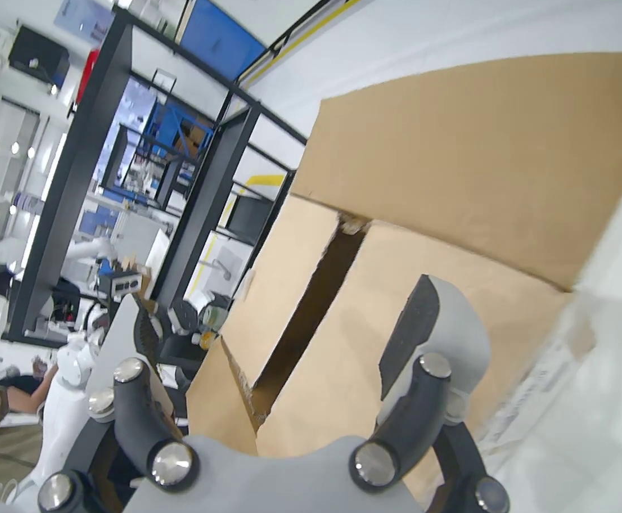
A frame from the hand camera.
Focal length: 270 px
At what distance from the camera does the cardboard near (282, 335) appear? Looks like 29.0 centimeters.
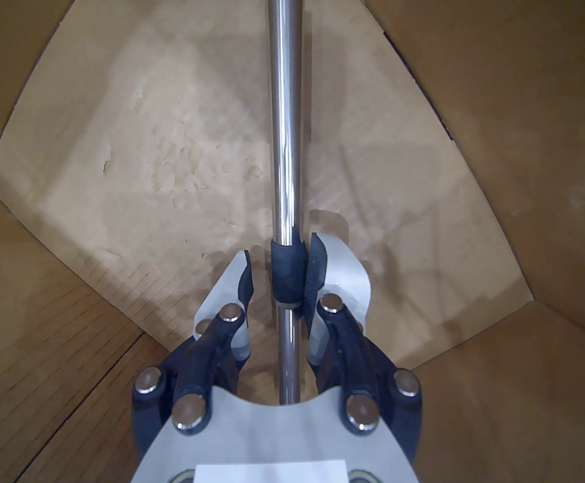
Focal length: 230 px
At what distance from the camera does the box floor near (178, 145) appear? Looks like 12.6 centimeters.
